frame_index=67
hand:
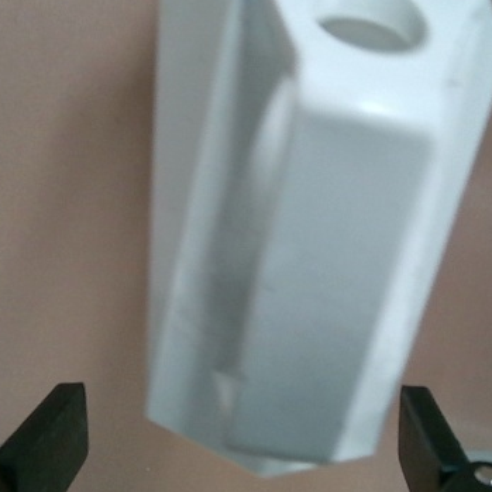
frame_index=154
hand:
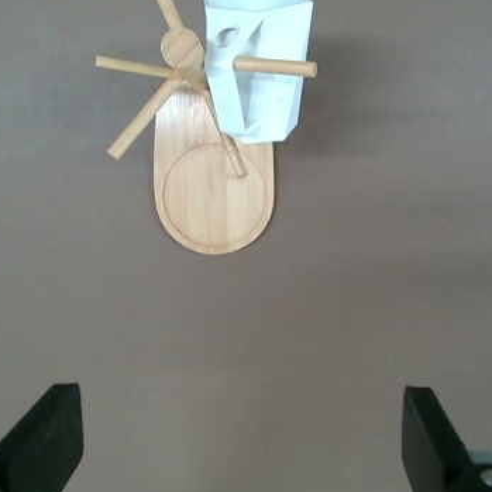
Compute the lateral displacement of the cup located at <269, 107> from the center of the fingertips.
0.2 in right
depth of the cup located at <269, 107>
about 16.3 in
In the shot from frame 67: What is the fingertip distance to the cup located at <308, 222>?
about 2.5 in
